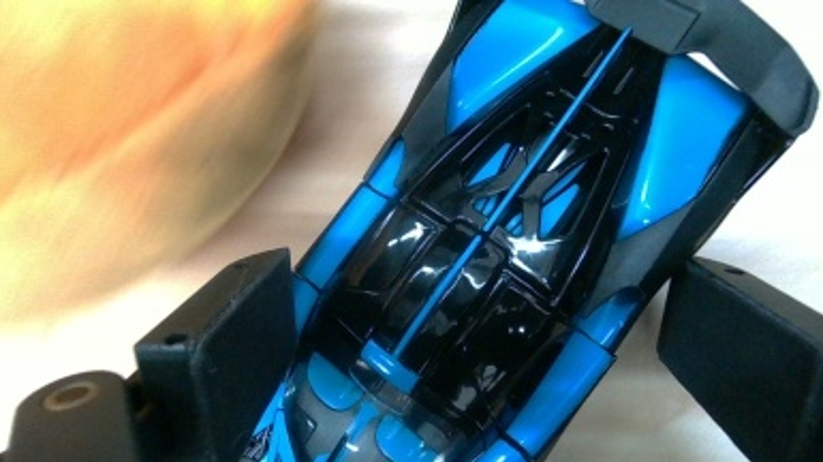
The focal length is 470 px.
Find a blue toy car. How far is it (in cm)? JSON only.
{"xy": [578, 150], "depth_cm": 7.7}
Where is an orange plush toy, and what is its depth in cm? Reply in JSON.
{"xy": [144, 90], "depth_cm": 6.7}
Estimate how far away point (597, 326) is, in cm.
7.6
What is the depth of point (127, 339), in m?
0.133
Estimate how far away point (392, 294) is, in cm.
8.1
